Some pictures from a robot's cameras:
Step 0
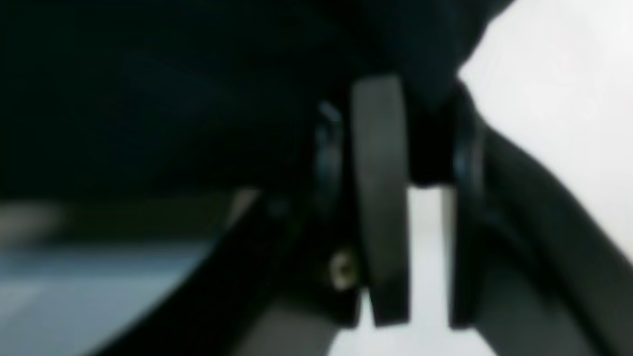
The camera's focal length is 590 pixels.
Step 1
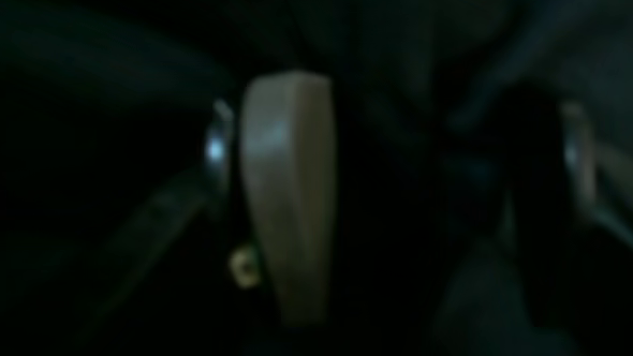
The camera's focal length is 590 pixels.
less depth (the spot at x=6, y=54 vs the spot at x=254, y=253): spot at x=254, y=253
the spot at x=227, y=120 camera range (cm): 9
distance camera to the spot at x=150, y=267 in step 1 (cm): 7
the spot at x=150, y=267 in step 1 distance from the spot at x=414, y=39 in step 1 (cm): 6
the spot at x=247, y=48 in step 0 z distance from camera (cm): 14
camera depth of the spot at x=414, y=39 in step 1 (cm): 11
